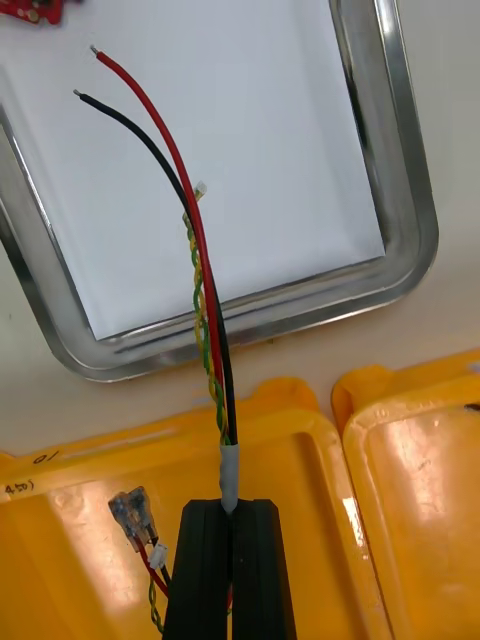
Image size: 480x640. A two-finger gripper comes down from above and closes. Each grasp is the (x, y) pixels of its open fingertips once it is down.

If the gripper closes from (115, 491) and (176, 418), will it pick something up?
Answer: No

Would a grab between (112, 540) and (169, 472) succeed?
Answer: Yes

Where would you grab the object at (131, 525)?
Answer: [[108, 533], [174, 485]]

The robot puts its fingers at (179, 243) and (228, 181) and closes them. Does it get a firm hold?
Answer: Yes

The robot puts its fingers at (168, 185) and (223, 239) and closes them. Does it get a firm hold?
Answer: Yes

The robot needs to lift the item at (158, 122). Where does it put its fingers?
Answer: [[158, 242], [225, 160]]

